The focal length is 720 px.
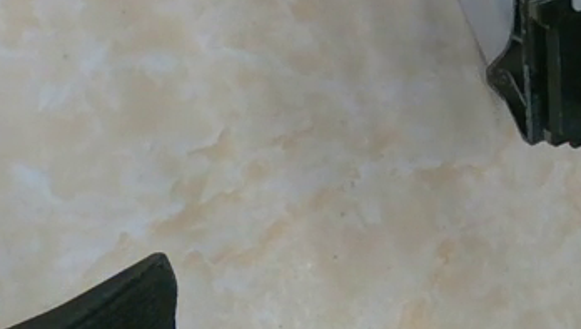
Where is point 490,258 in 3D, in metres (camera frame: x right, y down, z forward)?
(0.131, 0.061, 0.460)

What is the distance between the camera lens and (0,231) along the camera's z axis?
0.364m

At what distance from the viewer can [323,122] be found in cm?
43.9

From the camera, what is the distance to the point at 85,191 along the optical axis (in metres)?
0.382

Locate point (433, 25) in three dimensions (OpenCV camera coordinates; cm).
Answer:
(9.8, -9.5, 48.6)

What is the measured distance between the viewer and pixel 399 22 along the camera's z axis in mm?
476

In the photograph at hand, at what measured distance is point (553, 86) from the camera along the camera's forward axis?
1.209 ft

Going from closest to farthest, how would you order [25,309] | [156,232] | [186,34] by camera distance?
[25,309]
[156,232]
[186,34]

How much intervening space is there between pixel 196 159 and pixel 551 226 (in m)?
0.250

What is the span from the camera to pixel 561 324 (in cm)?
46.9

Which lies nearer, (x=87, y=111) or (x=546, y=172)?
(x=87, y=111)

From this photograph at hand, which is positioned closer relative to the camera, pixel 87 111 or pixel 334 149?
pixel 87 111

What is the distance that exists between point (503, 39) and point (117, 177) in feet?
0.877

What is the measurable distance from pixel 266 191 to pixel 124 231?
80mm

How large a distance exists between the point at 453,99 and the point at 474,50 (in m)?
0.044

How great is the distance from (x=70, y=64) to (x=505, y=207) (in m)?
0.281

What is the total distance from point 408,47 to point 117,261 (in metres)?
0.228

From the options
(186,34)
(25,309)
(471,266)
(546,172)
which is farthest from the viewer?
(546,172)

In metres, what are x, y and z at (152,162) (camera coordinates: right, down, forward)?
(-0.071, -0.001, 0.397)

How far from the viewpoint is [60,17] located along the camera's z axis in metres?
0.397

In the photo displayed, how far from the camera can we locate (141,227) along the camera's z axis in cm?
38.7

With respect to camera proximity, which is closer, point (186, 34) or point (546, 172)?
point (186, 34)

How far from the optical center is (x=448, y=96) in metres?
0.477
